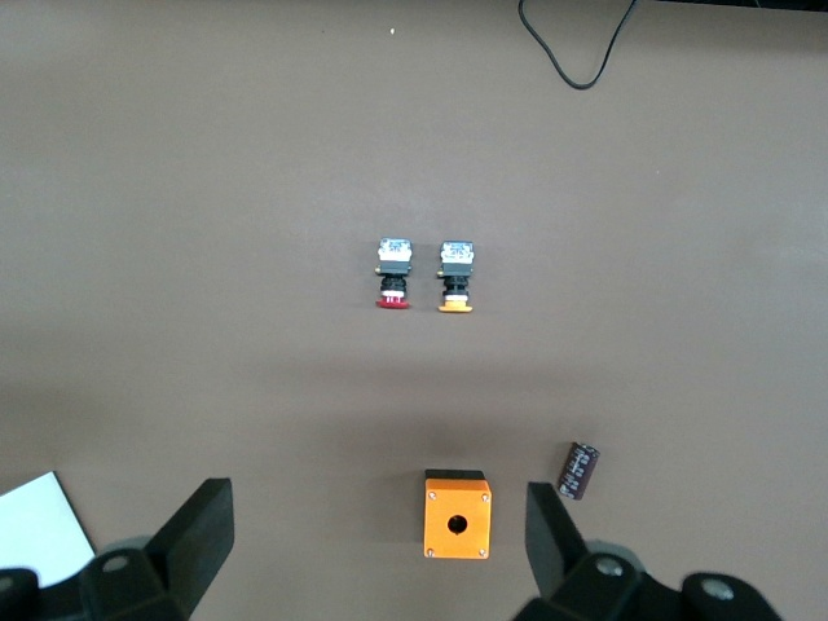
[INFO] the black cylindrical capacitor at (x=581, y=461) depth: 588 millimeters.
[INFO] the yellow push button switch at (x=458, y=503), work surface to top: 63 millimeters.
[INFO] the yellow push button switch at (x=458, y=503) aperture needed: 70 millimeters.
